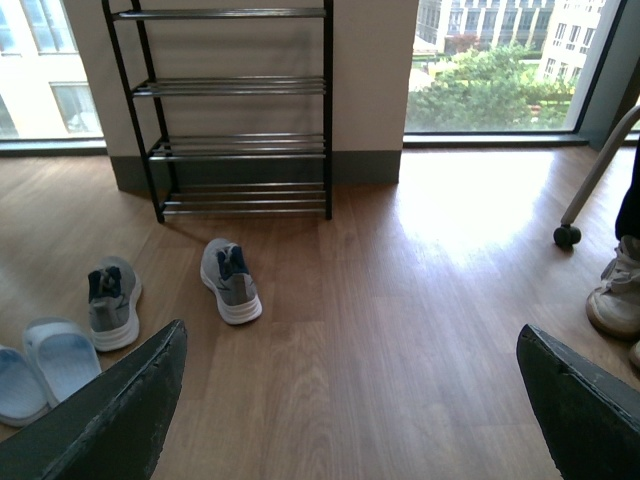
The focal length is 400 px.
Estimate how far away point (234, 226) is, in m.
1.103
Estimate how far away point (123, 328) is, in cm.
74.2
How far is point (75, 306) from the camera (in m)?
0.845
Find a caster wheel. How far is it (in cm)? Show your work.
Position in the image: (567, 237)
Edges: (567, 224), (567, 249)
Apparent size = 249 - 224 = 25 px
Physical size: about 6.6 cm
Depth = focal length * physical size / apparent size = 400 * 6.6 / 25 = 105.6 cm
